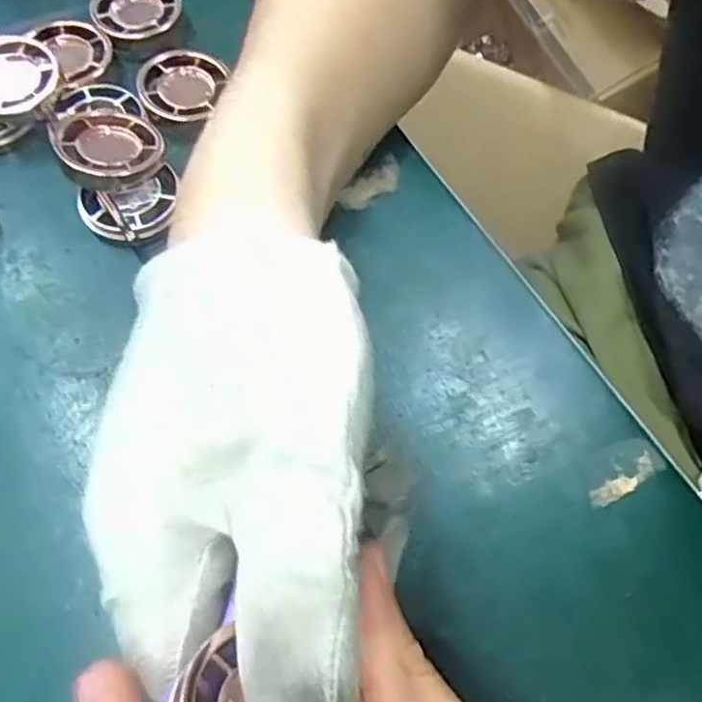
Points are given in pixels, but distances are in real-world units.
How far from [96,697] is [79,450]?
0.357 feet

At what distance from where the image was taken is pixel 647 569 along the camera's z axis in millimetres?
233

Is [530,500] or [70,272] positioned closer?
[530,500]

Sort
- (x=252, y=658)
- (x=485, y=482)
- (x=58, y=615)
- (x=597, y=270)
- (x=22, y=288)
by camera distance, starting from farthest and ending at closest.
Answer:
(x=597, y=270)
(x=22, y=288)
(x=485, y=482)
(x=58, y=615)
(x=252, y=658)

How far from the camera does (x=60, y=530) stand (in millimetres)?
233

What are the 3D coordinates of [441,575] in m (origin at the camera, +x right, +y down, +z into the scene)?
(0.028, 0.070, 0.228)

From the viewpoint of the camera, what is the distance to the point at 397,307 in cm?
27.3

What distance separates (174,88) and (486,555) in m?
0.225

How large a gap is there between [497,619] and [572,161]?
0.756 m

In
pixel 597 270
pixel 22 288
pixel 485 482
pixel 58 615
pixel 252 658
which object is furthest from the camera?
pixel 597 270

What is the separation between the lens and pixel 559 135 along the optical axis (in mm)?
862

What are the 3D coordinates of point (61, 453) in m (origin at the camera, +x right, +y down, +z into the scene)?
(-0.097, 0.034, 0.245)

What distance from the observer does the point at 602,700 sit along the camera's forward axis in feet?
0.709

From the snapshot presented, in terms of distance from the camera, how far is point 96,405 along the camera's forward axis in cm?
25.1

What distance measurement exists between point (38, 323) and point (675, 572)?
234 millimetres

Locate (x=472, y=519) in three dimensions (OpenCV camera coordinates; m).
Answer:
(0.039, 0.055, 0.236)

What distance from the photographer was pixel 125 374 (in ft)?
0.579

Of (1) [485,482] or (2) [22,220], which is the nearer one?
(1) [485,482]

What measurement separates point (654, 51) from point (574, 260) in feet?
1.661

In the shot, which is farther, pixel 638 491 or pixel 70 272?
pixel 70 272

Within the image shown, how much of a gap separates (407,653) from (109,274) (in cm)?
17.9

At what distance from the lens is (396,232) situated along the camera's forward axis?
0.954 ft

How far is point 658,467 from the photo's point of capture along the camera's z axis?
0.813ft
